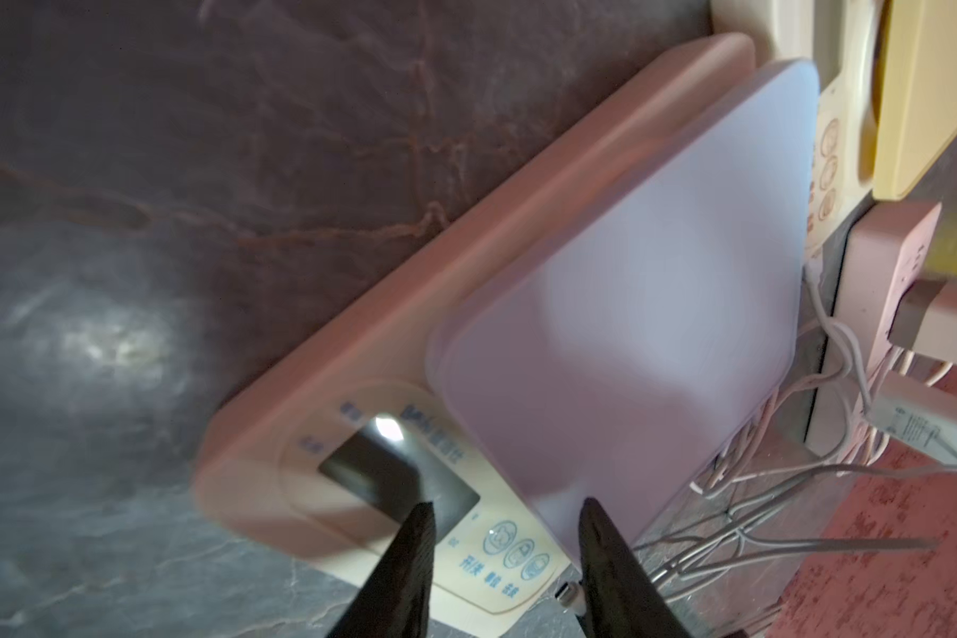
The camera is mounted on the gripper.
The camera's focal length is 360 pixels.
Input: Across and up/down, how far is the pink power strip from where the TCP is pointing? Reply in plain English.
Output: Go 8.8 inches right and 1.3 inches up.
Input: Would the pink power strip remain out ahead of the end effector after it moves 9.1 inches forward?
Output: no
